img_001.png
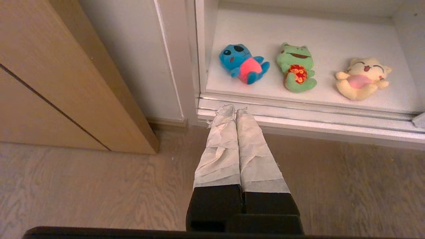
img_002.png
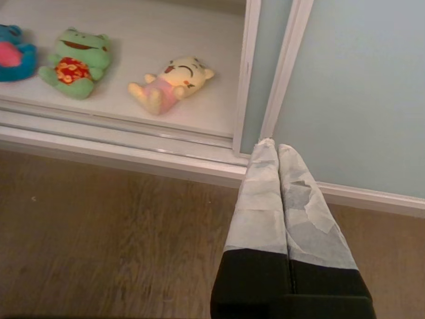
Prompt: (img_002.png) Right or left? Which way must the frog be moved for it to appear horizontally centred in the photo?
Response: Right

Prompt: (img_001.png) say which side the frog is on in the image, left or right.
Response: Right

